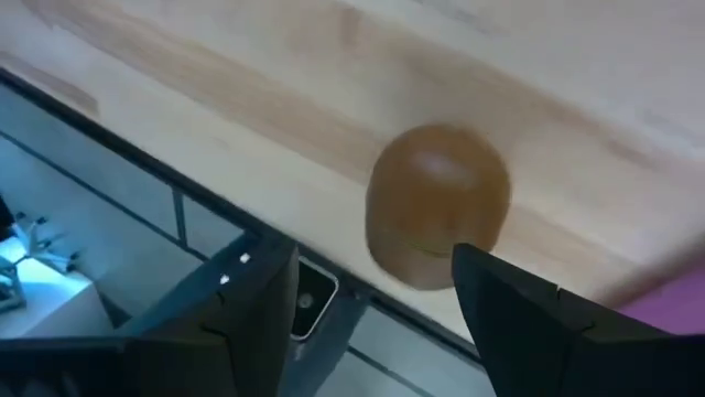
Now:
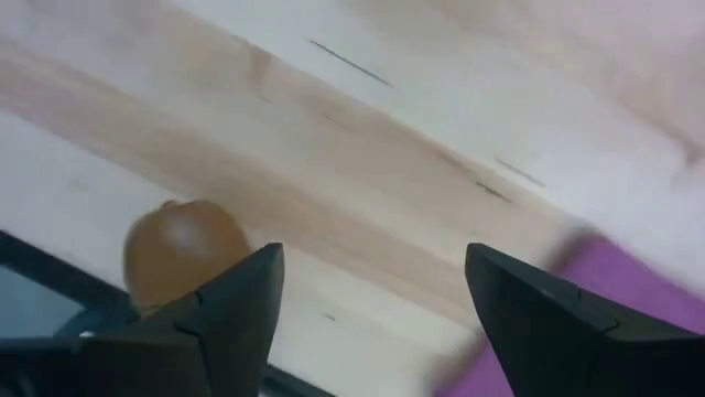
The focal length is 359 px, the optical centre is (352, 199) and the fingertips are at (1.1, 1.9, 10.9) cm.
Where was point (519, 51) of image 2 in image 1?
out of view
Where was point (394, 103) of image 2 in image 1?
[488, 49]
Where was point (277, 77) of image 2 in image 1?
[366, 33]
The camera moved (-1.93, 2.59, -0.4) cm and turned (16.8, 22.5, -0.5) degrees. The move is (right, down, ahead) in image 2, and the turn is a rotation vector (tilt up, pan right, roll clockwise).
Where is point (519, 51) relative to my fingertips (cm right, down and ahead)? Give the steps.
Same point in image 1: out of view, so can't triangulate
Estimated depth ≈ 13.5 cm
Right of the camera = (x - centre x) × depth / focal length = (519 - 352) × 13.5 / 359 = 6.3 cm
Down from the camera = (y - centre y) × depth / focal length = (51 - 199) × 13.5 / 359 = -5.6 cm
Offset = (right, down, depth) - fingertips = (6.3, -5.6, 13.5) - (1.1, 1.9, 10.9) = (5.2, -7.5, 2.6) cm
If I closed now, would that point be between the fingertips? no
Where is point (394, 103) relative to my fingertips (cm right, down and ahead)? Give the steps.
Same point in image 1: (488, 49)
Lens distortion: small
Corrected for the turn = (488, 49) rotated by (-16.8, -22.5, 0.5) degrees = (337, 169)
Disparity in y = 169 - 103 = 66 px
Pixels from centre = 169 - 199 = -30 px
Depth = (focal length × move down - pixels from centre × move ahead) / disparity = (359 × 2.59 - (-30) × (-0.4)) / 66 = (929.81 - 12) / 66 = 917.81 / 66 = 13.9 cm
Right of the camera = (x - centre x) × depth / focal length = (394 - 352) × 13.9 / 359 = 1.6 cm
Down from the camera = (y - centre y) × depth / focal length = (103 - 199) × 13.9 / 359 = -3.7 cm
Offset = (right, down, depth) - fingertips = (1.6, -3.7, 13.9) - (1.1, 1.9, 10.9) = (0.5, -5.6, 3.0) cm
If I closed now, would that point be between the fingertips? no
